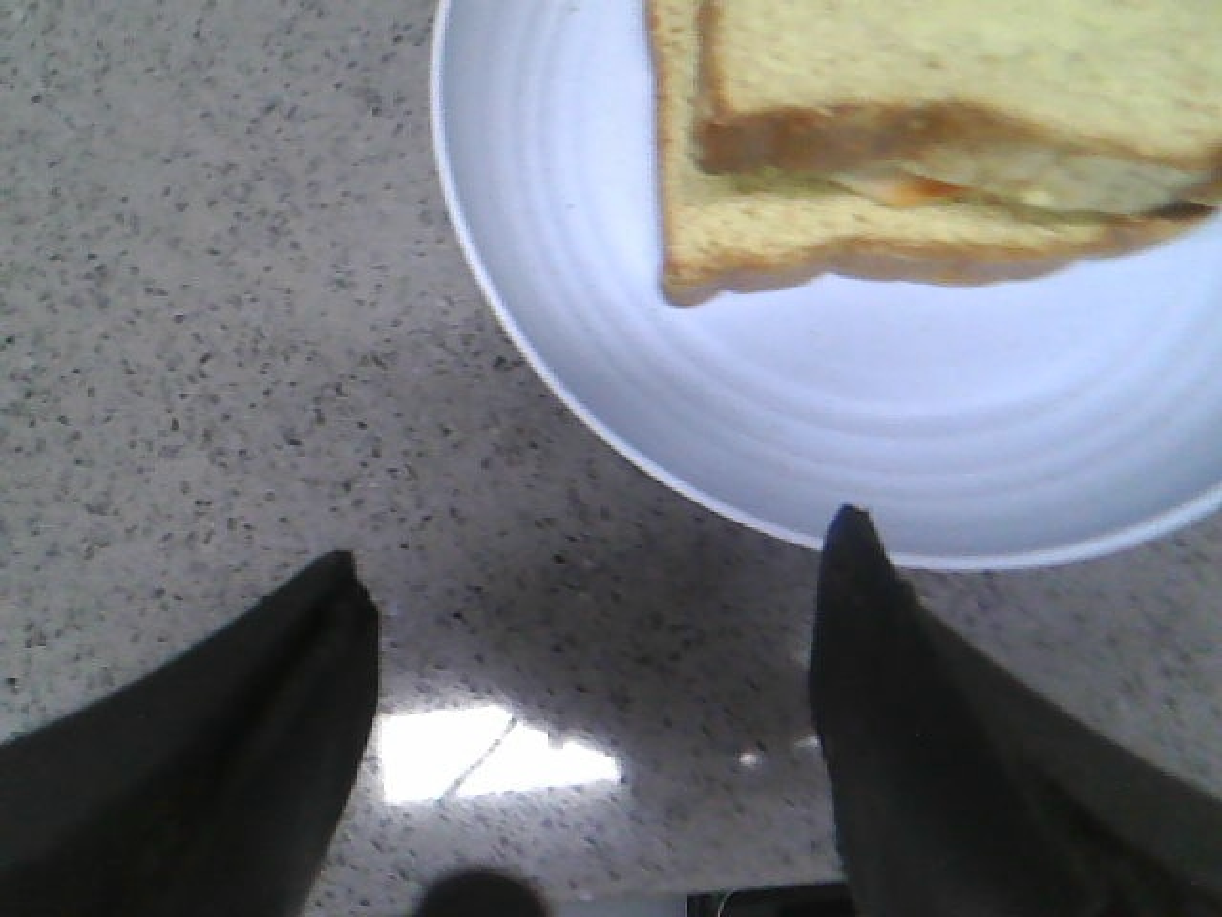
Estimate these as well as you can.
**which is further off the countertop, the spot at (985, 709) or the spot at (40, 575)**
the spot at (985, 709)

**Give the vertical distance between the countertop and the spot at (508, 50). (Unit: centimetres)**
1.8 cm

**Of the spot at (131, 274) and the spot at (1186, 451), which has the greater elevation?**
the spot at (1186, 451)

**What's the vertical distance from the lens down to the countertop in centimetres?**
23.5 cm

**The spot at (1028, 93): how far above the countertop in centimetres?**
6.5 cm

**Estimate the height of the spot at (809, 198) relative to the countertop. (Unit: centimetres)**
2.5 cm

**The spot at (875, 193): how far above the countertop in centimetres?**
2.8 cm

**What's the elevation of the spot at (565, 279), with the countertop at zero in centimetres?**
1.5 cm

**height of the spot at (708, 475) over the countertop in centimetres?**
2.6 cm

